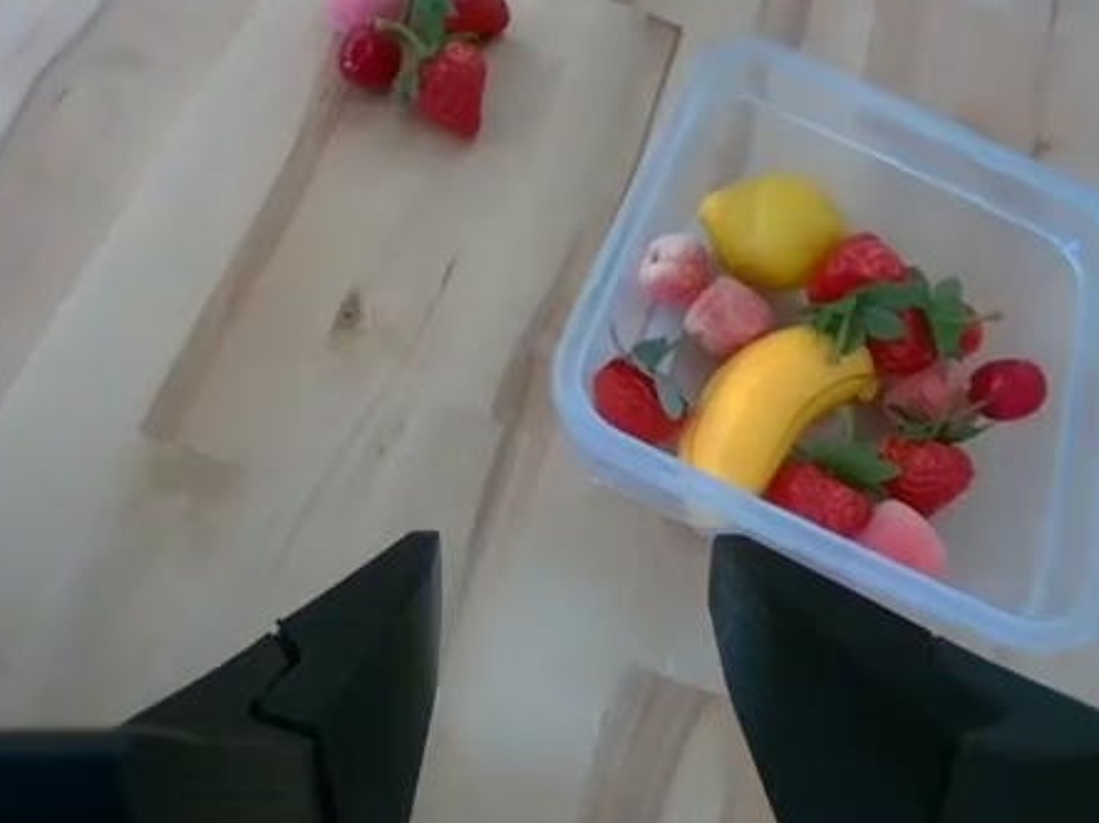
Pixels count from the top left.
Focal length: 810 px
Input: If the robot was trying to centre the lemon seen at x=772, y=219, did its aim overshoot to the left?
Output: Yes
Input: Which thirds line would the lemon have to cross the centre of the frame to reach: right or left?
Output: Left
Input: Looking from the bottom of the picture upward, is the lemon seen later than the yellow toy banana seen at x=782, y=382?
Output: Yes
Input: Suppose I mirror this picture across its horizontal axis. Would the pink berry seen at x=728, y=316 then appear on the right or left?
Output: Right
